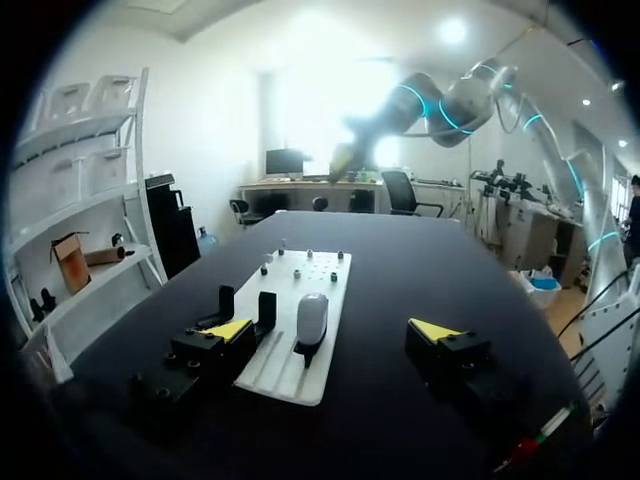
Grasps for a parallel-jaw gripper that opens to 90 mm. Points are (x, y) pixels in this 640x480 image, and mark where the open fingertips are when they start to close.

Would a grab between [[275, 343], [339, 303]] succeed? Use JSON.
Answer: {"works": true}

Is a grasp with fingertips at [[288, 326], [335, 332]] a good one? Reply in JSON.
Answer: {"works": true}

